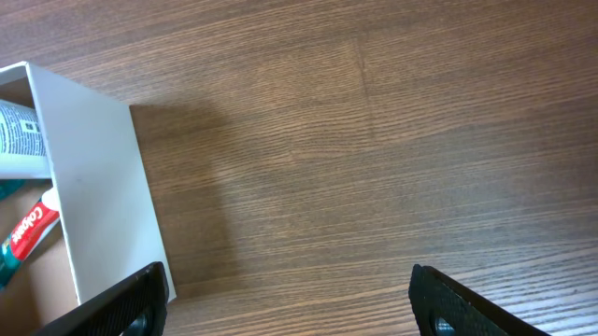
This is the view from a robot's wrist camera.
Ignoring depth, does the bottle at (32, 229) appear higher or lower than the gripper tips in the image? higher
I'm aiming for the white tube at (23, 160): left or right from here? left
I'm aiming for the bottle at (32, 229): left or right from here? left
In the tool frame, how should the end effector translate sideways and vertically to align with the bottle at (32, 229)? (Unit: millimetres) left 222 millimetres, down 81 millimetres
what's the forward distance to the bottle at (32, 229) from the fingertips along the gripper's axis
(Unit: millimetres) about 134 millimetres
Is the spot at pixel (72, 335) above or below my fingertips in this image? below
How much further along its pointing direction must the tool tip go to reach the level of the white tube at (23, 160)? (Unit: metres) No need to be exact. about 0.11 metres
